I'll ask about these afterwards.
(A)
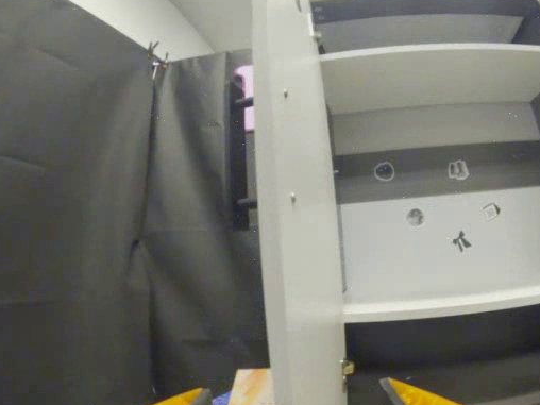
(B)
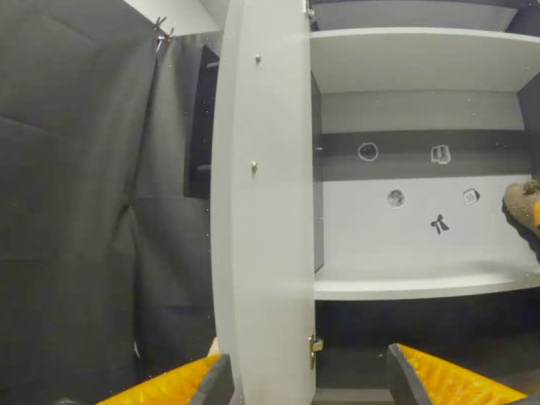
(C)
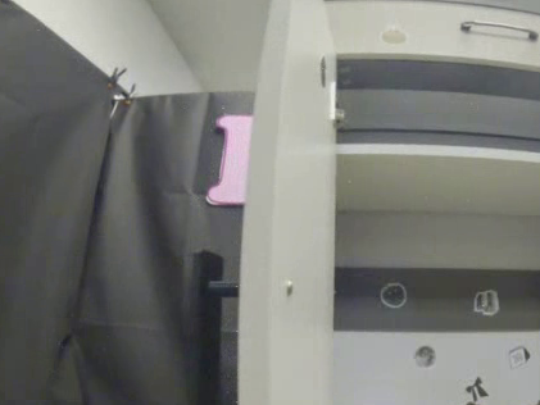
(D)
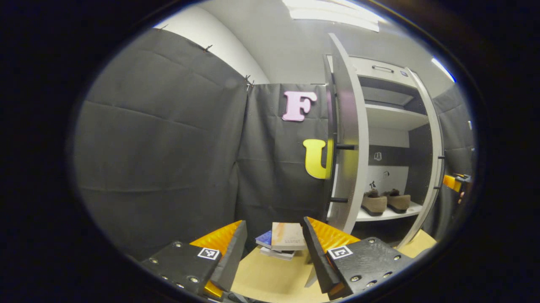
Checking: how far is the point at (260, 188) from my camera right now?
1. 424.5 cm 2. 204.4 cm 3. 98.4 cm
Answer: 3. 98.4 cm
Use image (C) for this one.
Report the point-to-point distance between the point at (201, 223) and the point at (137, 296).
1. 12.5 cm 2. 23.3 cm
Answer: 2. 23.3 cm
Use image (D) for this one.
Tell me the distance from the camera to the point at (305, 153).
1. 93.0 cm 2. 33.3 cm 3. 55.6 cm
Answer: 1. 93.0 cm
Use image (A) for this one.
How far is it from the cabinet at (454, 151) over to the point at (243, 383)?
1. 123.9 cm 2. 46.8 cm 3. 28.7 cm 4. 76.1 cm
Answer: 4. 76.1 cm
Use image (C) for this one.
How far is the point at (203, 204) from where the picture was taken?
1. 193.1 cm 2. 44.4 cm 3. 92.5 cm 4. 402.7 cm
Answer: 3. 92.5 cm
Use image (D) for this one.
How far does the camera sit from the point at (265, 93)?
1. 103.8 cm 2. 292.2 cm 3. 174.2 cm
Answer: 1. 103.8 cm
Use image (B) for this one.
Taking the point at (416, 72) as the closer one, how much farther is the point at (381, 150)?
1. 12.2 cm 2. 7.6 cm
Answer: 1. 12.2 cm
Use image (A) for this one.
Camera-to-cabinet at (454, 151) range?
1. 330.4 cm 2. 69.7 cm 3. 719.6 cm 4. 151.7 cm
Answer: 2. 69.7 cm
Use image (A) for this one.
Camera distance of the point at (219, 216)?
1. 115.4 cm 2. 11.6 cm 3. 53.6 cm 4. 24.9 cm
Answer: 1. 115.4 cm
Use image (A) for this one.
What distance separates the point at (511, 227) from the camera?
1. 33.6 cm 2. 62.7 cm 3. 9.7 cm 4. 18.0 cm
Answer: 2. 62.7 cm
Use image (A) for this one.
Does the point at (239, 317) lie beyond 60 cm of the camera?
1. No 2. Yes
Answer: 2. Yes
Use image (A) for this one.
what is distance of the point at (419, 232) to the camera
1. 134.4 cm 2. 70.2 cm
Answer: 2. 70.2 cm
